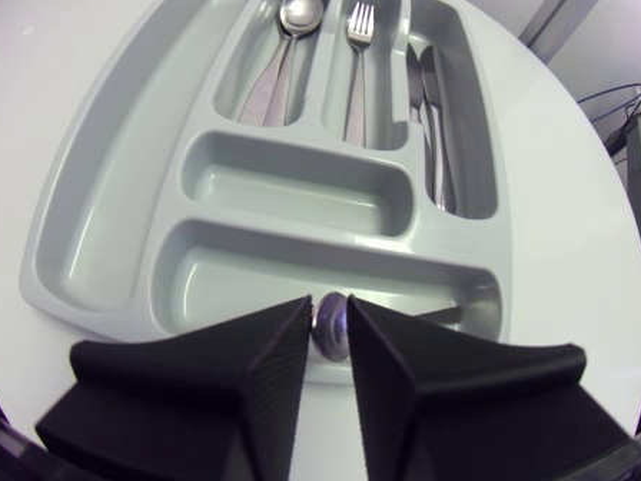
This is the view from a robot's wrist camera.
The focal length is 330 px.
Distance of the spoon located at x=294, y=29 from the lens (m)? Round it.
~0.26 m.
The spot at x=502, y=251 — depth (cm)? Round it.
~17 cm.
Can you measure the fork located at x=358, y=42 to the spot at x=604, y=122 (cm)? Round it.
~98 cm.
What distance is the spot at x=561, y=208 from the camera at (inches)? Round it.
~10 in.
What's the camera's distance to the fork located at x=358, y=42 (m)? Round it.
~0.27 m.
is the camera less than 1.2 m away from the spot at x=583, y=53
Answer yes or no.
Yes.
